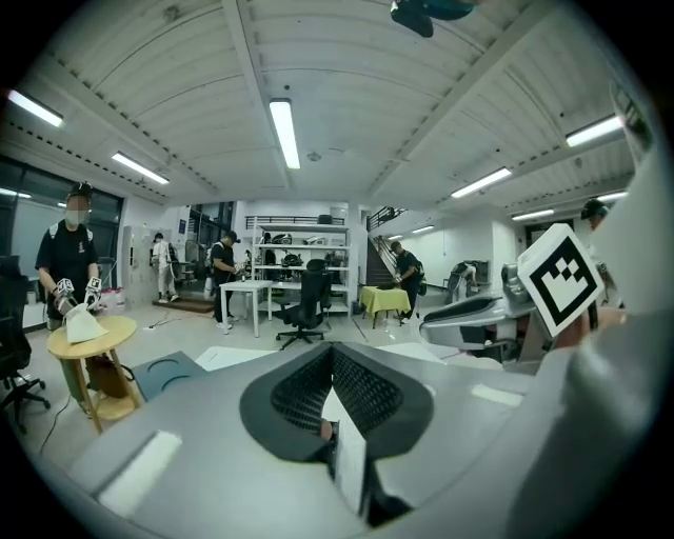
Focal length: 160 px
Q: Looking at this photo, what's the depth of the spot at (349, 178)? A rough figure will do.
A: approximately 310 cm
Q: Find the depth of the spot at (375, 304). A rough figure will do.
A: approximately 252 cm
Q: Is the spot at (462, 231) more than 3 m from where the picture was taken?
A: yes
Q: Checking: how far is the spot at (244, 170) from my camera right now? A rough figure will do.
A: approximately 261 cm
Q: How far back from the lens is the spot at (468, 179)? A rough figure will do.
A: approximately 245 cm
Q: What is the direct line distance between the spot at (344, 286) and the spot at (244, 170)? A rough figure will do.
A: approximately 319 cm
